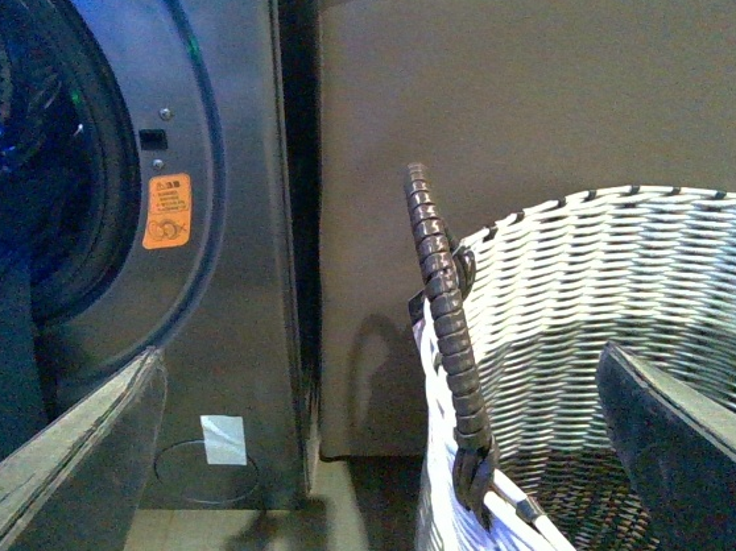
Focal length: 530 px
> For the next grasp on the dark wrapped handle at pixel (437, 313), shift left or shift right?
right
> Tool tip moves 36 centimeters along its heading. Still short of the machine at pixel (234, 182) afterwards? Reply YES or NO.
NO.
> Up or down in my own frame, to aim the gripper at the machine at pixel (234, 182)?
down
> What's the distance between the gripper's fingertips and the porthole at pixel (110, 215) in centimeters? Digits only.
35.7
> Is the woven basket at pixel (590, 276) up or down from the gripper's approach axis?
down
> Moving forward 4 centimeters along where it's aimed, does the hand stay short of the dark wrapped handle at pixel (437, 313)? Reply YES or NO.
YES.
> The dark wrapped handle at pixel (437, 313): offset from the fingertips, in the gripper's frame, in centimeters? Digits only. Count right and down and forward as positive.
[3.3, 5.2, 8.1]
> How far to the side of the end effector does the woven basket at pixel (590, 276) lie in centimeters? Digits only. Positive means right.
19.9
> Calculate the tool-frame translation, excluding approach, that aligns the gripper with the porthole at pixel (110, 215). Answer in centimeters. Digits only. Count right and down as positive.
[-17.7, 11.7]
